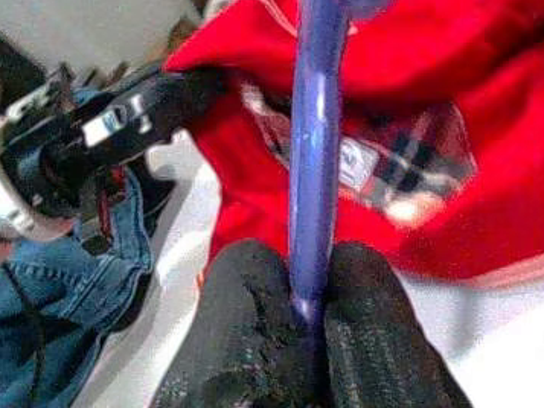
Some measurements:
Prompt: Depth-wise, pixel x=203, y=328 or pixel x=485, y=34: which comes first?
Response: pixel x=203, y=328

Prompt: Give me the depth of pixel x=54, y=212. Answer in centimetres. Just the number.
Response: 31.8

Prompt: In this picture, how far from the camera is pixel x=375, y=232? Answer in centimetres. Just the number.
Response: 28.8

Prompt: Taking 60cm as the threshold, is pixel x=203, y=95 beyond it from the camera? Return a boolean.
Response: False

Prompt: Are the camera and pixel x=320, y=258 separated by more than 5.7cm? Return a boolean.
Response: True

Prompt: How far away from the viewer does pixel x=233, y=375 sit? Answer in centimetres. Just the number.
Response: 6.2

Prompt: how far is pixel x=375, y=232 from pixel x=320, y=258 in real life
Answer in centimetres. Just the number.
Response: 21.2

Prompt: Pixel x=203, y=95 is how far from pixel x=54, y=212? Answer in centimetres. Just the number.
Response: 10.1

